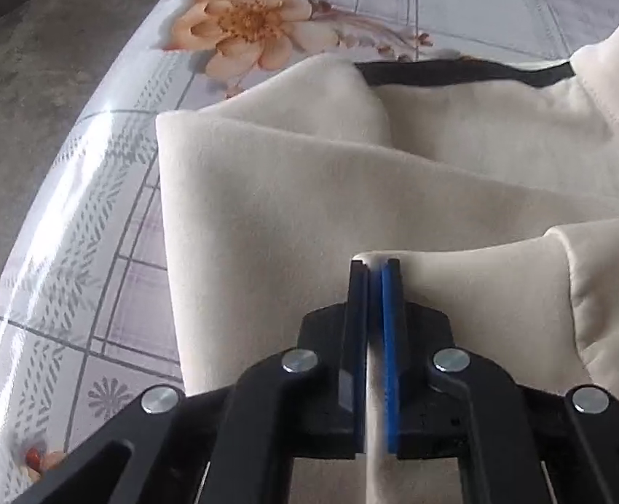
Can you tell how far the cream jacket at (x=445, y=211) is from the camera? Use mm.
139 millimetres
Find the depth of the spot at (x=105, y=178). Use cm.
15.7 centimetres
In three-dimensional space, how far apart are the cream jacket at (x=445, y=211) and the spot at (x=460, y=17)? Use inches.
6.0 inches
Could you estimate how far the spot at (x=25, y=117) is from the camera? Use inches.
29.5 inches
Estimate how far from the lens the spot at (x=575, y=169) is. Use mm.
174 millimetres
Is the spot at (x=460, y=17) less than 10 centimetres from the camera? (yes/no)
no
